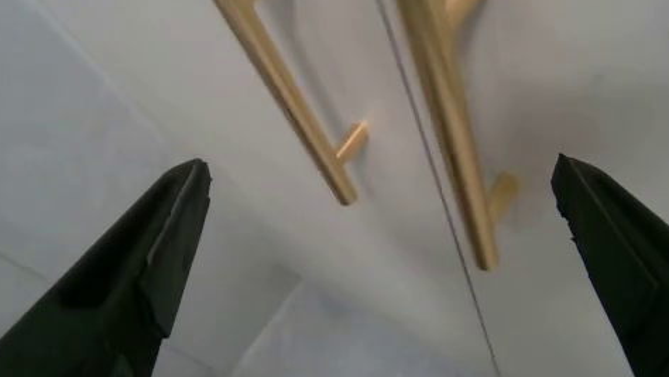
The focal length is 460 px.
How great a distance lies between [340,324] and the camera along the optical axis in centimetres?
82.5

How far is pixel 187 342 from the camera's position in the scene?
75.8cm

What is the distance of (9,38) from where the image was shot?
464 millimetres

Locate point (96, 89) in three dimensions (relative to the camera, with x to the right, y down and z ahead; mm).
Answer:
(-273, -114, 535)

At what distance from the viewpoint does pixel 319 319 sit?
850 mm

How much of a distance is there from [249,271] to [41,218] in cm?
34.2

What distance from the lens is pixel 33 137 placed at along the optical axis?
1.667 ft

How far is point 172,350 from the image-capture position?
74.4 centimetres

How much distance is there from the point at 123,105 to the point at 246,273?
1.180 feet

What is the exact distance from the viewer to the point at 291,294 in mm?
899

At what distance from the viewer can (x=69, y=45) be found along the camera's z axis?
50.1 cm

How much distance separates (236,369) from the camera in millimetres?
863

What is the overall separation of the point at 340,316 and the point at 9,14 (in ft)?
2.108

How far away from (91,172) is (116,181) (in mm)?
33

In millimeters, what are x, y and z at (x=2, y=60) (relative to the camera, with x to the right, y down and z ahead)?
(-333, -129, 466)

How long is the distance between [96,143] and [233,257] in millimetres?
295

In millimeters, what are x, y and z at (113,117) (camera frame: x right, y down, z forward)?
(-264, -85, 558)

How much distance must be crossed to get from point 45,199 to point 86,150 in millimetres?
71
